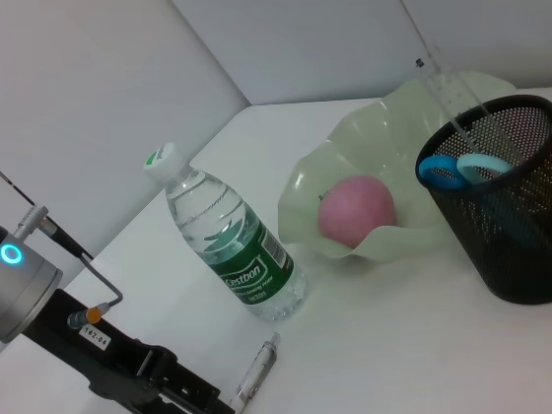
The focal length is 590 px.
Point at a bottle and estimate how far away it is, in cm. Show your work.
Location: (232, 248)
Endpoints: (154, 152), (295, 311)
Span in the image = √((295 − 154)² + (311 − 152)²) = 213 px
Physical span ≈ 18.1 cm
Distance from the camera = focal length × physical span / span in the image = 590 × 18.1 / 213 = 50.1 cm
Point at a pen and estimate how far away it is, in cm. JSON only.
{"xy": [251, 377], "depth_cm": 47.8}
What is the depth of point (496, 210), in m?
0.33
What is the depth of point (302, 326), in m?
0.50
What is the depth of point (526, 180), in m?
0.31
